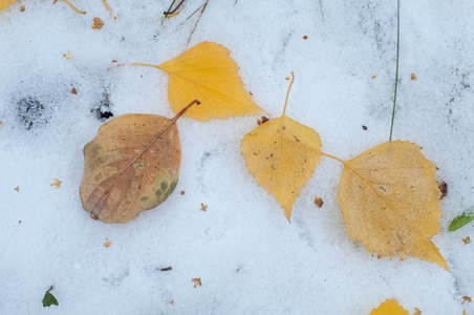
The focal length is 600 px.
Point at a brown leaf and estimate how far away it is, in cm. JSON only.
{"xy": [130, 166], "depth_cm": 25.6}
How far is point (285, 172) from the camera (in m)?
0.259
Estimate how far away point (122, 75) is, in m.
0.269
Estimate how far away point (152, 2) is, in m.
0.270
